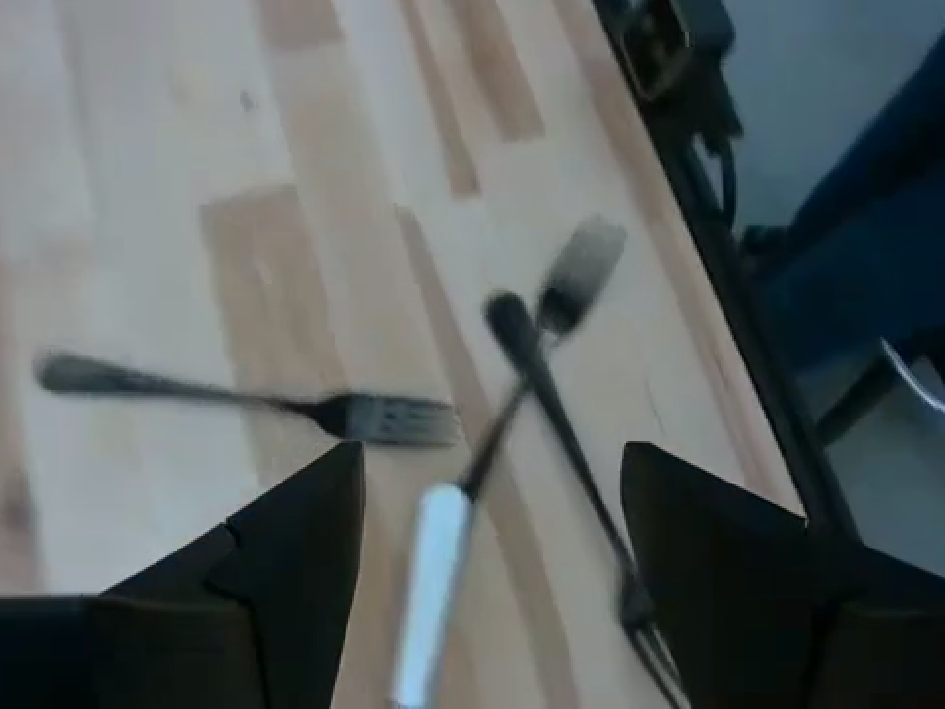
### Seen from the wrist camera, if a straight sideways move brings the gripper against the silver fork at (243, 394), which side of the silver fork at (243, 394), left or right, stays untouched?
left

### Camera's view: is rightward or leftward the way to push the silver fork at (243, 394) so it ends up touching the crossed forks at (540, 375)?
rightward

